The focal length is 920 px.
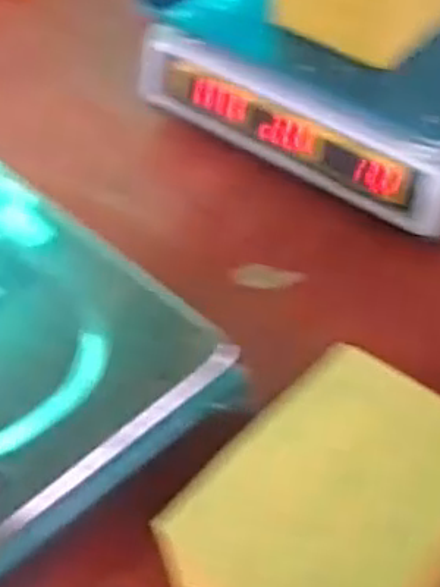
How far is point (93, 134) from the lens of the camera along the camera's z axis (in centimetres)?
83.9

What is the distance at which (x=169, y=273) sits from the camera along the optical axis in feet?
2.340

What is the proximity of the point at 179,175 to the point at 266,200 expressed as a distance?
80 mm

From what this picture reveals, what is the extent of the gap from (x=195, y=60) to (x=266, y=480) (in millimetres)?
446

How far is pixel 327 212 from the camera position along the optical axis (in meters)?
0.767

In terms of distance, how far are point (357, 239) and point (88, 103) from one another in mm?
300

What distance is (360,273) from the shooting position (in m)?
0.715

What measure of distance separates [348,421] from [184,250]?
0.898 feet

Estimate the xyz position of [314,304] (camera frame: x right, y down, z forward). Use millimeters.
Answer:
(72, 9, 689)

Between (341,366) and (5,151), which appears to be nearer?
(341,366)

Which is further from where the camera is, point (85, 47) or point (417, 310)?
point (85, 47)

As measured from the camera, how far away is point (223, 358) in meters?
0.548

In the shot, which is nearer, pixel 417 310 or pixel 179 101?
pixel 417 310

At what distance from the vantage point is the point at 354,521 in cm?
49.0

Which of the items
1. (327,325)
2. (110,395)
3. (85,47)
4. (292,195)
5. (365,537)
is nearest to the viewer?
(365,537)

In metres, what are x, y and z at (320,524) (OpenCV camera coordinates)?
(0.055, 0.126, 0.493)

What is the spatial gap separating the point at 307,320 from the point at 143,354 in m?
0.154

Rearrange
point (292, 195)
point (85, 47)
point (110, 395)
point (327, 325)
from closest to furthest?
point (110, 395) < point (327, 325) < point (292, 195) < point (85, 47)

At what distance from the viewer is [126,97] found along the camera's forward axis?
34.58 inches

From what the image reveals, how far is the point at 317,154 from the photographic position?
754 millimetres

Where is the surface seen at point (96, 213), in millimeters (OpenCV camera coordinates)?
(-99, -64, 753)

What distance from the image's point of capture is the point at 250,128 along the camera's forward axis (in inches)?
30.89

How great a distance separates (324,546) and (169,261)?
0.301 metres
